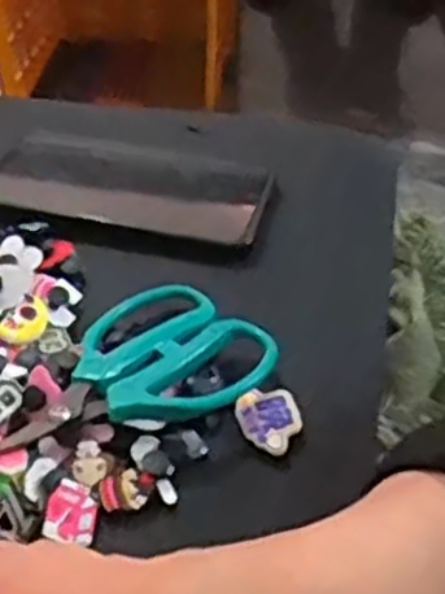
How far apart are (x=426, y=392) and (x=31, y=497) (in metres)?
0.47

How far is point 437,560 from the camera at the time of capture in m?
0.25

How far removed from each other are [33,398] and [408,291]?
0.47 meters

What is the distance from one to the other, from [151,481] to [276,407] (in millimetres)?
65

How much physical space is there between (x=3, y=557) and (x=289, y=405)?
0.613 feet

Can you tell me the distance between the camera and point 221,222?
507 millimetres

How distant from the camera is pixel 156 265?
490 mm

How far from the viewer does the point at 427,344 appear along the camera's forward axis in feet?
2.56

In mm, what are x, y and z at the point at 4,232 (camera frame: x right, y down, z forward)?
(-119, -35, 484)

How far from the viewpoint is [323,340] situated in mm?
477

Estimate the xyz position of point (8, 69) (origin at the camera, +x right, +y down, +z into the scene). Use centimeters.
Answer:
(-47.7, -50.5, 193.2)

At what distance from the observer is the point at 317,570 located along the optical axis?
0.24 metres

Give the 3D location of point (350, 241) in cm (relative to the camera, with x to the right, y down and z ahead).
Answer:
(7.2, -3.2, 51.7)

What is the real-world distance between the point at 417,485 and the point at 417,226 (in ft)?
1.91

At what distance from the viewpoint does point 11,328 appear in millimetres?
433

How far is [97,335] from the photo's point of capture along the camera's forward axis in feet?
1.44

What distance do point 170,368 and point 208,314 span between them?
42mm

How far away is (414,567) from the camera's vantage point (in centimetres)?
24.8
